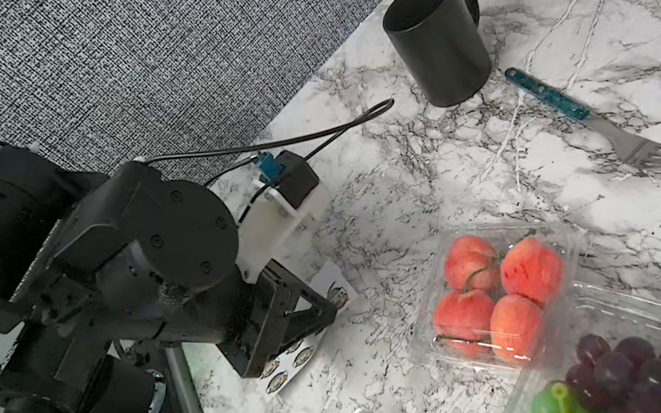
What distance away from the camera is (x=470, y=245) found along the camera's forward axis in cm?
34.2

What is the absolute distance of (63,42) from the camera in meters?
0.696

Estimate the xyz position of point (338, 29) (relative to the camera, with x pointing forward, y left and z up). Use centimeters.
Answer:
(84.2, -1.9, 28.7)

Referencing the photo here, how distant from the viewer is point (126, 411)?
1.627 ft

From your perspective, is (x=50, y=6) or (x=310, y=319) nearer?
(x=310, y=319)

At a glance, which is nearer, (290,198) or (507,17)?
(290,198)

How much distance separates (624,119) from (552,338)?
19.9 cm

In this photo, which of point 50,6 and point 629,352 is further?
point 50,6

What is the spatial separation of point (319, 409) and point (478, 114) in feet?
0.997

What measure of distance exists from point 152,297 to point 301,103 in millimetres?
527

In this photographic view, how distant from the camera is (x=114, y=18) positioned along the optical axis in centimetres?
70.9

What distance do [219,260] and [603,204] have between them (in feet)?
0.894

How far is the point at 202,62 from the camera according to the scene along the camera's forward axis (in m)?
0.774

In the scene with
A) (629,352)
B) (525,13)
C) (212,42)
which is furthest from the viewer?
(212,42)

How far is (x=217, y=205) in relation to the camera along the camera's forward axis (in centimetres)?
28.6

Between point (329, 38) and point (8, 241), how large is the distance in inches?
25.81

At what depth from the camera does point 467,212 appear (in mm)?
414

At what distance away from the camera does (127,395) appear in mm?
497

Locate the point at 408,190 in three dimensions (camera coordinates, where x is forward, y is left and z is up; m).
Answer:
(0.480, -0.082, 0.015)

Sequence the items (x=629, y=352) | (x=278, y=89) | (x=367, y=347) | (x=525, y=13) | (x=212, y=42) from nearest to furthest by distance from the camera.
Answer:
1. (x=629, y=352)
2. (x=367, y=347)
3. (x=525, y=13)
4. (x=212, y=42)
5. (x=278, y=89)

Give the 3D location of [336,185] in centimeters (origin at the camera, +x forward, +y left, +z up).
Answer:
(56.5, -1.0, 2.3)

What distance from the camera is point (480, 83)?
492 millimetres
